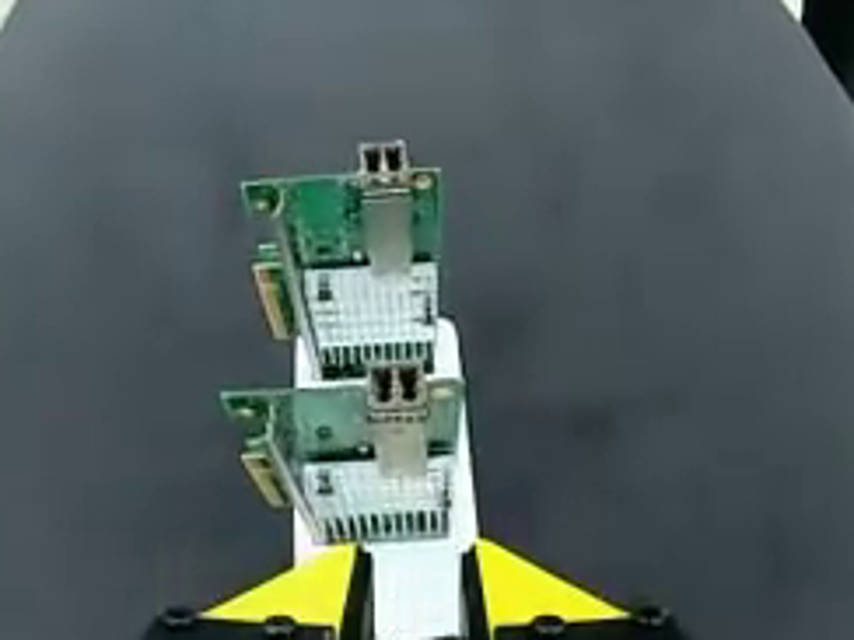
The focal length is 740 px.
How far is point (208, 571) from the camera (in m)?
0.301
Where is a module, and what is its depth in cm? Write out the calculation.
Location: (348, 274)
Edges: (254, 271), (439, 251)
Apparent size = sqrt((439 - 254)**2 + (271 - 251)**2) = 186 px
Actual size ~ 6.8 cm
Distance = focal length * actual size / apparent size = 740 * 6.8 / 186 = 27.1 cm
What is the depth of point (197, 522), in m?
0.314
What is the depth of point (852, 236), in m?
0.402
